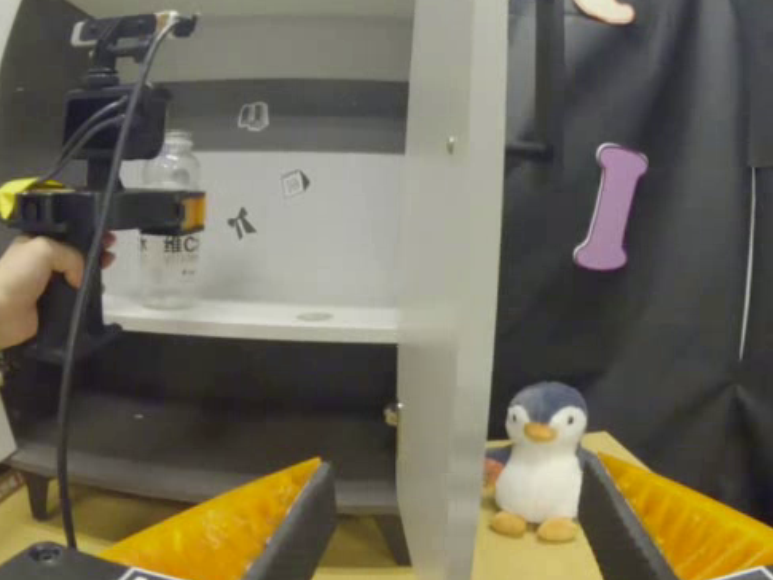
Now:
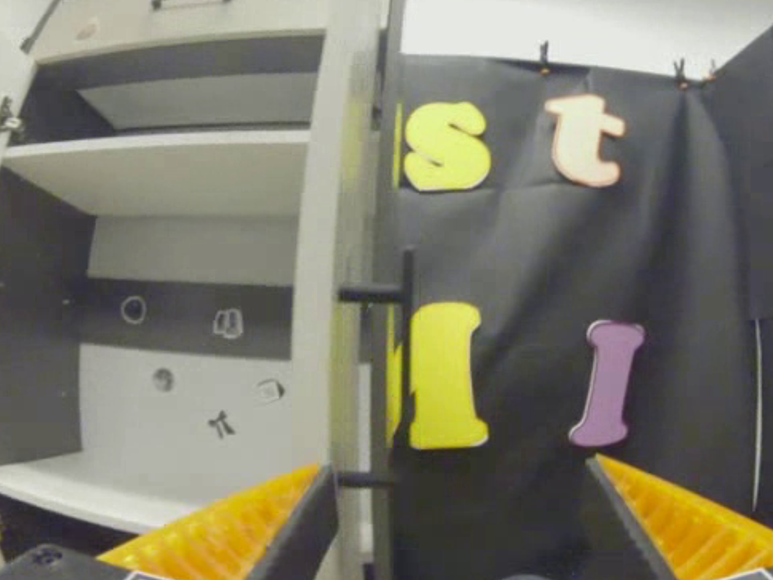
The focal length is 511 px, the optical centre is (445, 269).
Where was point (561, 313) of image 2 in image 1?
[573, 136]
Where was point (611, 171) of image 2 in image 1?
[626, 12]
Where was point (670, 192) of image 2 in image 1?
[680, 40]
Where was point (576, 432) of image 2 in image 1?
[579, 253]
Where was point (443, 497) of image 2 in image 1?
hidden
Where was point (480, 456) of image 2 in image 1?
hidden
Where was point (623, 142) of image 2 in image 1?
out of view
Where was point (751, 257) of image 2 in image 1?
[752, 111]
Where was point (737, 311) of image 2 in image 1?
[734, 158]
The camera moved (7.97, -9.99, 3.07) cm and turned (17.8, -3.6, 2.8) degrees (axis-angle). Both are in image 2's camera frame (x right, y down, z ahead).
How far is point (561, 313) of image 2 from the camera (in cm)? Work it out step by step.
Same point in image 1: (573, 136)
Lens distortion: too large to triangulate
Depth by eye: about 97.7 cm
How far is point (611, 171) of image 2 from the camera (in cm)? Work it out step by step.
Same point in image 1: (626, 12)
Lens distortion: too large to triangulate
Depth by eye: about 102.3 cm
